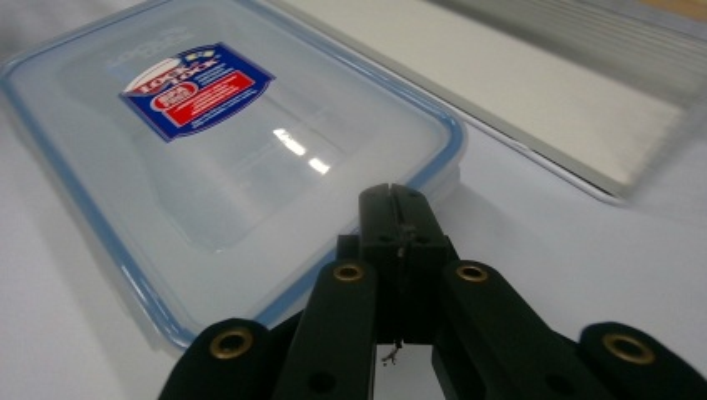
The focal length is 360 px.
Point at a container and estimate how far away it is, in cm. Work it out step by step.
Location: (217, 129)
Edge pixels: (91, 226), (349, 54)
Size in pixels = sqrt((349 - 91)**2 + (226 - 54)**2) = 310 px
Physical size ~ 17.4 cm
Depth = focal length * physical size / size in pixels = 360 * 17.4 / 310 = 20.2 cm
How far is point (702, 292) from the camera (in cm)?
16.1
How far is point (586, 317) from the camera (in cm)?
15.7
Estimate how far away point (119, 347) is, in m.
0.155
